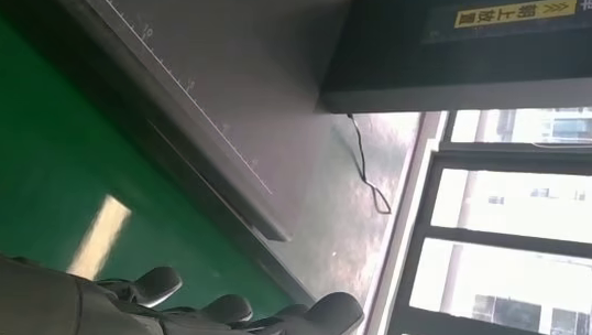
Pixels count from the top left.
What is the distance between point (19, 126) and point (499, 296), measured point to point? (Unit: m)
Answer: 3.433 m.
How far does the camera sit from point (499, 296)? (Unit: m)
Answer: 3.265 m.
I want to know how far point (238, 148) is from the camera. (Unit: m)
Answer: 0.379 m.
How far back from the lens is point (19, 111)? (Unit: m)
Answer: 0.307 m.
